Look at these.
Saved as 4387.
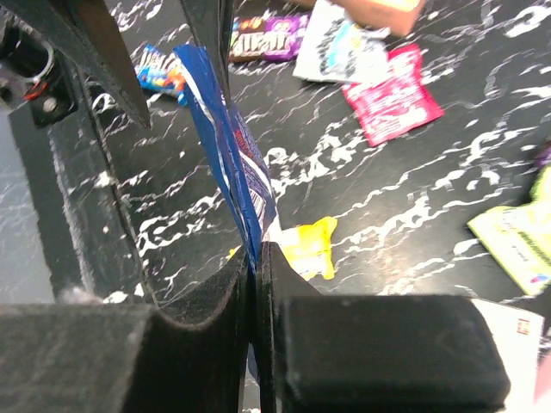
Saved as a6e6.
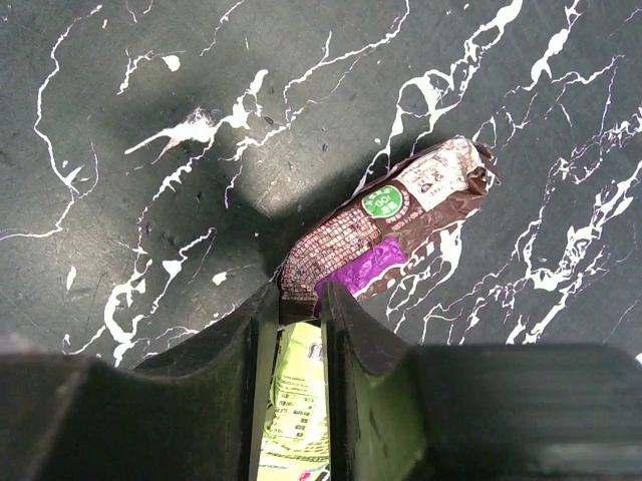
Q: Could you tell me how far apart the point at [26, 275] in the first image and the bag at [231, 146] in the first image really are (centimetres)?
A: 46.9
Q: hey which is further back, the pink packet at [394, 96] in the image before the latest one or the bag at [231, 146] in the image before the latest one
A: pink packet
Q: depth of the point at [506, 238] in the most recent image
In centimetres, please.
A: 22.5
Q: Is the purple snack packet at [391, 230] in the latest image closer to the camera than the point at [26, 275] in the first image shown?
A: yep
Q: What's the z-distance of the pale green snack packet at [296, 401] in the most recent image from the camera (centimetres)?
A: 18.7
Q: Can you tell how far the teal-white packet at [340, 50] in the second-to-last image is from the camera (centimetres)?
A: 38.2
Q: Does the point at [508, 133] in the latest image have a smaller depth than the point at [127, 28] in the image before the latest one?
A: yep
